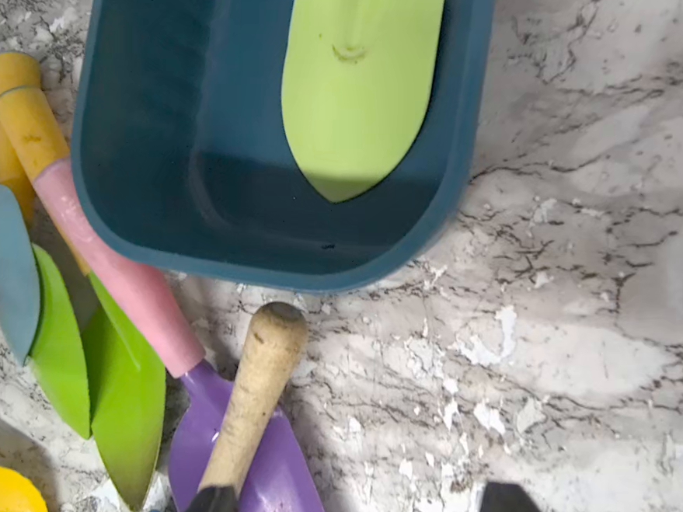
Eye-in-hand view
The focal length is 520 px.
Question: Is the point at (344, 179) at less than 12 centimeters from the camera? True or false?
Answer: False

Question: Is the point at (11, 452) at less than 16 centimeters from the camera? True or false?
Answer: False

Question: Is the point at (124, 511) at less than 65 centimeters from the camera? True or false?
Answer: True

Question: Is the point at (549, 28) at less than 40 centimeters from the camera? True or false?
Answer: True

